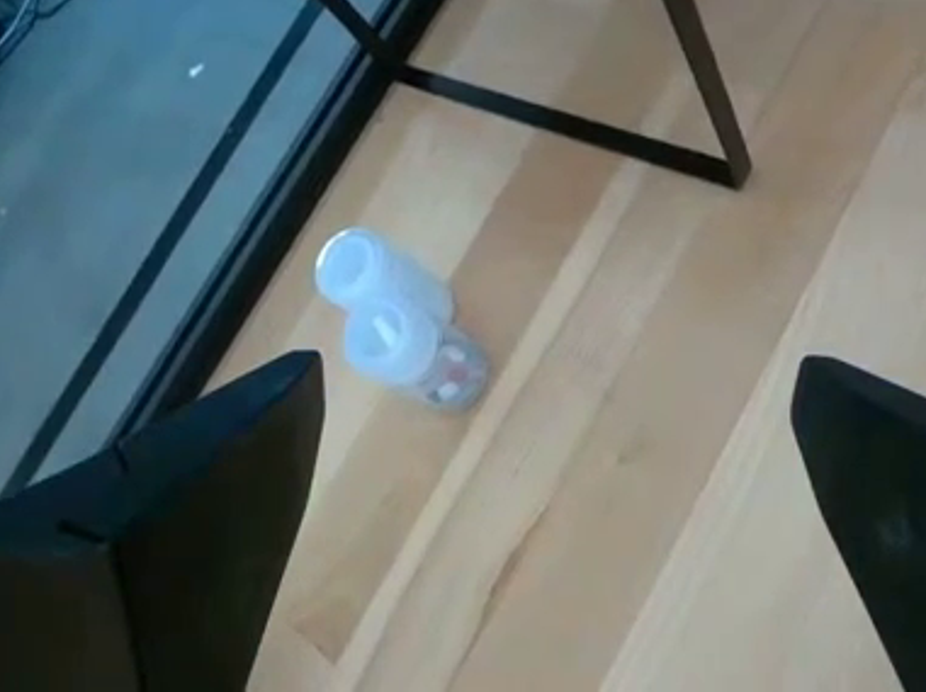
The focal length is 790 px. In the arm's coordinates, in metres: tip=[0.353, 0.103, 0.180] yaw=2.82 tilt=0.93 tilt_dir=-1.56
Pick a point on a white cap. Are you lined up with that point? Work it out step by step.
White cap: at (392, 338)
Where the gripper would land if lowered straight down: (751, 574)
Offset right in the image ≈ -0.109 m
Offset up in the image ≈ 0.081 m
Image right, in the arm's axes = (cos(yaw), sin(yaw)) = (cos(2.82), sin(2.82)) = (-0.949, 0.316)
Image up, in the arm's axes = (-sin(yaw), cos(yaw)) = (-0.316, -0.949)
Move = offset right * image right + offset up * image up = -0.109 * (-0.949, 0.316) + 0.081 * (-0.316, -0.949) = (0.078, -0.111) m
New position = tip + move = (0.353, 0.103) + (0.078, -0.111) = (0.431, -0.008) m
Distance to move = sqrt(0.078^2 + (-0.111)^2) = 0.136 m
Lined up (within 0.02 m)? 0.136 >= 0.02, so no
